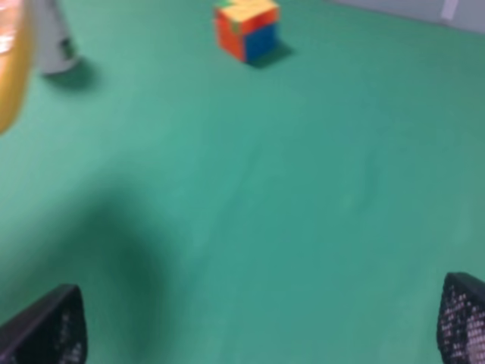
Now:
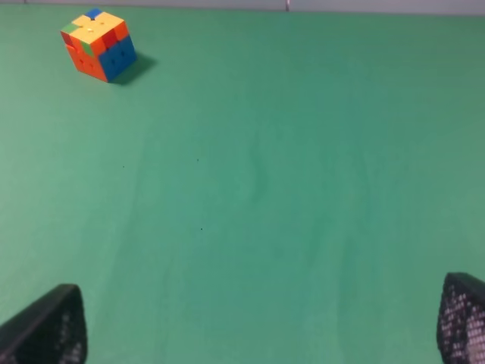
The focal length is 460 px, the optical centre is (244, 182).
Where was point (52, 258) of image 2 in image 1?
[161, 215]
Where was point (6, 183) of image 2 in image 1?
[136, 137]
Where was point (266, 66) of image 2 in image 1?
[407, 77]
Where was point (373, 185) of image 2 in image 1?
out of view
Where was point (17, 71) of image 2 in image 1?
[166, 36]
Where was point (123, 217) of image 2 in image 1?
[232, 194]
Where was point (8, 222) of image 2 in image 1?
[131, 172]
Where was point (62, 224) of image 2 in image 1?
[176, 186]
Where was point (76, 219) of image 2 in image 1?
[189, 185]
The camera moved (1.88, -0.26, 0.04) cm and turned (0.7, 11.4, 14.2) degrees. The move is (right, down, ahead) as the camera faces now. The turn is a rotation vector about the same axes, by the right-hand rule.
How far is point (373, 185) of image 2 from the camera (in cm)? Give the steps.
Same point in image 1: out of view, so can't triangulate
Estimated depth ≈ 47.2 cm
